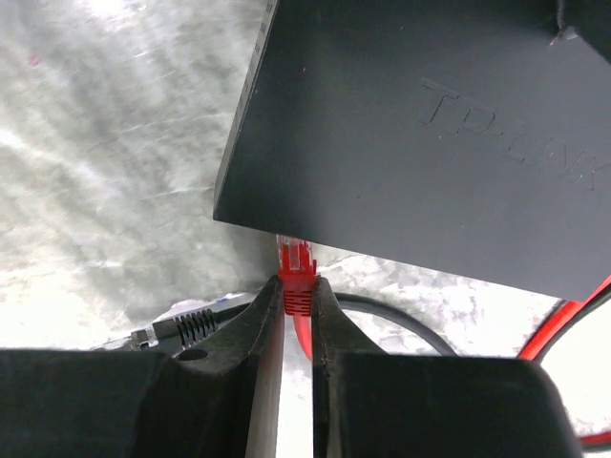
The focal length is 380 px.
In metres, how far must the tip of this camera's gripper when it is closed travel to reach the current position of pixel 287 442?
0.136

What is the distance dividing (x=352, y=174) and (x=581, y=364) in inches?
9.26

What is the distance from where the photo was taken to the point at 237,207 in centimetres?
10.5

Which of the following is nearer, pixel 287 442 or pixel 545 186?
pixel 545 186

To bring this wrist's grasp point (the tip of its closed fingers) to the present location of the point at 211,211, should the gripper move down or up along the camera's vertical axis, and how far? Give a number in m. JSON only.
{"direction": "up", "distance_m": 0.024}

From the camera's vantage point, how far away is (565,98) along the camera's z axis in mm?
103

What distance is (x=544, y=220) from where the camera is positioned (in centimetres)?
12.7

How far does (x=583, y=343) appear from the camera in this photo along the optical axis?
226 millimetres

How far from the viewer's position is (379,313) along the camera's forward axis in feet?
0.569

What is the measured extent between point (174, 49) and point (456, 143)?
82mm

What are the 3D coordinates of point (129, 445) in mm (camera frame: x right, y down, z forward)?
(-15, 18, 30)

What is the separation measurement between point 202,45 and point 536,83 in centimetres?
9.1

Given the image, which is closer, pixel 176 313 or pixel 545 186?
pixel 545 186

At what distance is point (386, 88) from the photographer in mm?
92

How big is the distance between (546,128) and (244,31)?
90 mm

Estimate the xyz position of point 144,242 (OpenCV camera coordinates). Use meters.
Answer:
(-0.060, 0.006, 0.133)

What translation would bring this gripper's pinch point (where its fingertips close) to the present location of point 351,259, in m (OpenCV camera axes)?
(0.021, -0.005, 0.006)

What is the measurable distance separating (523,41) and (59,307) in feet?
0.575

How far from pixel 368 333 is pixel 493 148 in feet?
0.217

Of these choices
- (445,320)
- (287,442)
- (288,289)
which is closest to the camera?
(288,289)

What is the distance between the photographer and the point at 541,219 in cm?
12.7

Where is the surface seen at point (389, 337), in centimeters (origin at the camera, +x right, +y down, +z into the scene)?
(3.8, 5.5, 18.7)

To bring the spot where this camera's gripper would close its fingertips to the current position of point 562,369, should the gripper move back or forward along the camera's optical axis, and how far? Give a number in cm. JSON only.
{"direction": "forward", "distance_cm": 9.0}

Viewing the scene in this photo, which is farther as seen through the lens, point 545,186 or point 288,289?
point 288,289

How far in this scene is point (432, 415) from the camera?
3.0 centimetres

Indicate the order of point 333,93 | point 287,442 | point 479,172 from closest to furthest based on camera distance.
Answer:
point 333,93 < point 479,172 < point 287,442

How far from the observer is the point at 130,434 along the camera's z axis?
0.030 metres
